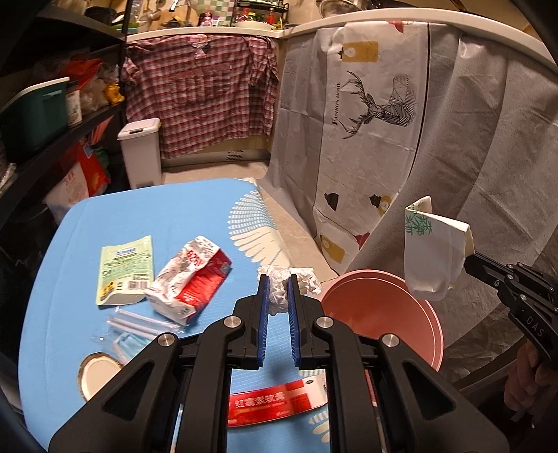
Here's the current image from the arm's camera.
Which of the crumpled white plastic wrapper at (279, 293) and the green pouch at (127, 272) is at the greater distance from the camera? green pouch
Which of point (277, 185) and the red packet at (269, 406) is at the greater distance from the camera? point (277, 185)
Which of the red-and-white carton at (190, 282) and the pink bin at (380, 321) is at the greater distance from the camera? pink bin
Which of the blue table at (157, 223) and the draped cloth at (384, 139) is at the greater distance from the camera? draped cloth
Which of point (335, 302) and point (291, 57) is at the greater distance from the camera? point (291, 57)
Which of point (370, 103) and point (299, 224) is at the greater distance from the camera? point (299, 224)
